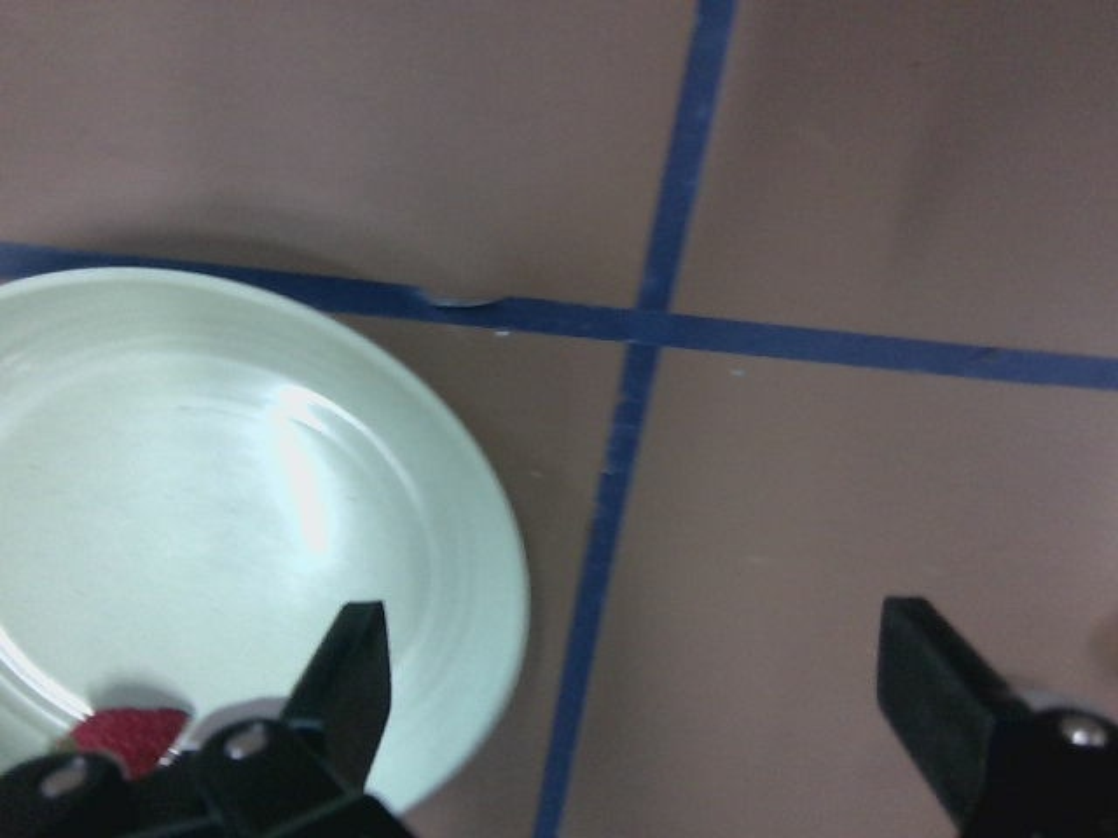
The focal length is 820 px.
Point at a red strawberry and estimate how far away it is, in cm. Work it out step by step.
Location: (137, 737)
Opposite edges: (96, 711), (167, 750)
Size in pixels = √((167 - 96)² + (750 - 711)²) = 81 px
True size ≈ 2.5 cm
Distance = focal length × true size / size in pixels = 820 × 2.5 / 81 = 25.3 cm
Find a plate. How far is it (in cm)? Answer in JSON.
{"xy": [227, 470], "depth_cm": 23.1}
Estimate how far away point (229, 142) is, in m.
0.203
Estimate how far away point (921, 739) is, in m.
0.126
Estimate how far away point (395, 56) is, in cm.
19.7
